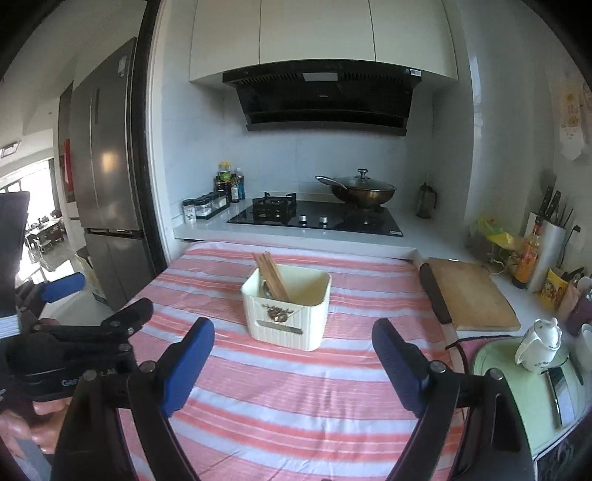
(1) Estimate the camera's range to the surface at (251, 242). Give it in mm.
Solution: 872 millimeters
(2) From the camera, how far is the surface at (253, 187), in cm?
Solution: 138.2 centimeters
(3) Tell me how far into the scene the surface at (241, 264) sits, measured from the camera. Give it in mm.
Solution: 762 millimeters
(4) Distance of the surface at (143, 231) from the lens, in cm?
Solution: 93.1 centimeters
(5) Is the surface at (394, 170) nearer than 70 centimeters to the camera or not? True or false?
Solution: false
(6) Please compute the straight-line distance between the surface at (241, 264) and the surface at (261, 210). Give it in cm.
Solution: 40.5 centimeters
